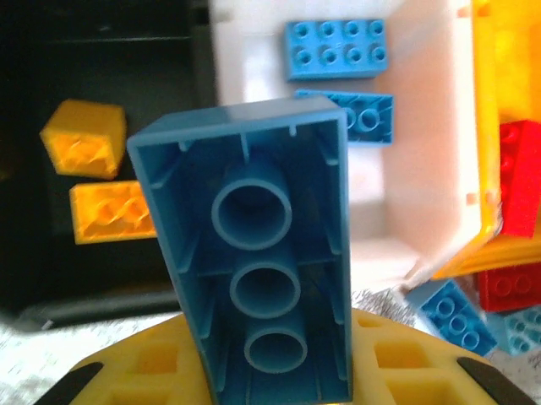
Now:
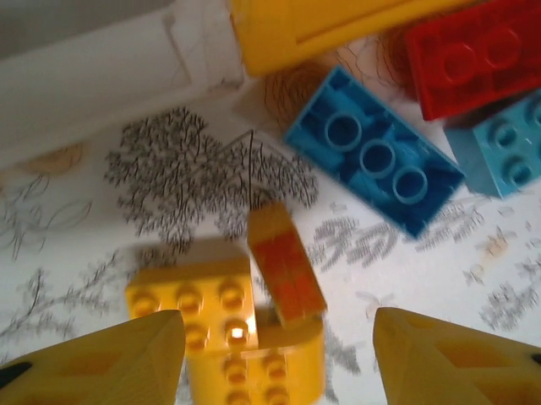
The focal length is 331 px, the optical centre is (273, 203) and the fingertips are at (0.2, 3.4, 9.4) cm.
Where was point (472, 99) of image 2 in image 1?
[507, 305]
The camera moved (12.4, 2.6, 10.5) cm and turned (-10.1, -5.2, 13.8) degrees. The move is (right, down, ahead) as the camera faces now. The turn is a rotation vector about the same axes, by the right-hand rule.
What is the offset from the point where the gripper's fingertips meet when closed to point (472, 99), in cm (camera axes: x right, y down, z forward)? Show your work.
In image 1: (507, 305)
Lens distortion: small
Without the rotation = (507, 305) rotated by (10.1, 5.2, -13.8) degrees = (561, 185)
Shift in x = 561 - 472 = 89 px
Pixels from centre = 561 - 273 = 288 px
Depth = (focal length * move right - pixels from centre * move ahead) / shift = (331 * 12.4 - 288 * 10.5) / 89 = (4104.4 - 3024) / 89 = 1080.4 / 89 = 12.1 cm
Right of the camera = (x - centre x) * depth / focal length = (472 - 273) * 12.1 / 331 = 7.3 cm
Down from the camera = (y - centre y) * depth / focal length = (99 - 203) * 12.1 / 331 = -3.8 cm
Offset = (right, down, depth) - fingertips = (7.3, -3.8, 12.1) - (0.2, 3.4, 9.4) = (7.1, -7.2, 2.7) cm
Between the fingers? no
